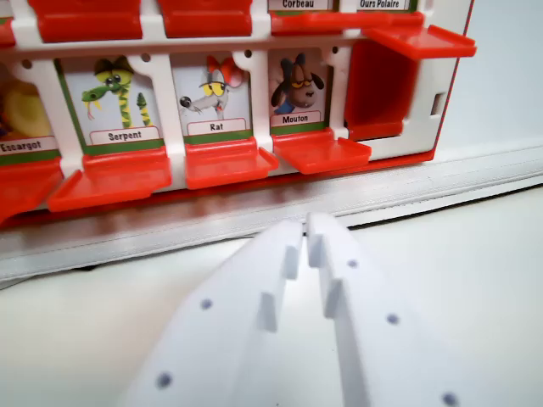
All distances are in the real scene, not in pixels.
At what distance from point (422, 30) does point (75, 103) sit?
121 mm

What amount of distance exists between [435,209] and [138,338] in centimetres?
15.4

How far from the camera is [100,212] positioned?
0.357 feet

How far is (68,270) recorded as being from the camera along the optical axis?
11.6 cm

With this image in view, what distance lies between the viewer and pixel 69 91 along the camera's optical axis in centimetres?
9.3

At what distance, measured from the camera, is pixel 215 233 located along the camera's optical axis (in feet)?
0.399

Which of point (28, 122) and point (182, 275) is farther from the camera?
point (182, 275)

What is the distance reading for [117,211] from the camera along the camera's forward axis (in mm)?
110

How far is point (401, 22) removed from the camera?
105 millimetres

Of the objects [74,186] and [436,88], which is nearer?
[74,186]

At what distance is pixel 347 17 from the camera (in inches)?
3.34

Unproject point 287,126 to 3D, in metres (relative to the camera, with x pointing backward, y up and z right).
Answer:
(-0.121, 0.027, 0.006)

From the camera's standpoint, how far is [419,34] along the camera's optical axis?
0.318 ft

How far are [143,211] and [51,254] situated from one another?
0.113ft

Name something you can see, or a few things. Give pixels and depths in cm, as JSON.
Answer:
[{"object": "white ledge", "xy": [170, 233], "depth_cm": 11.7}]

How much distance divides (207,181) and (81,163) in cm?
4.4

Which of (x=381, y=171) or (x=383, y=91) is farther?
(x=381, y=171)

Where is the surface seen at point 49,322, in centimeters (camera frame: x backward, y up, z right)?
(-10.5, -4.7, -8.0)
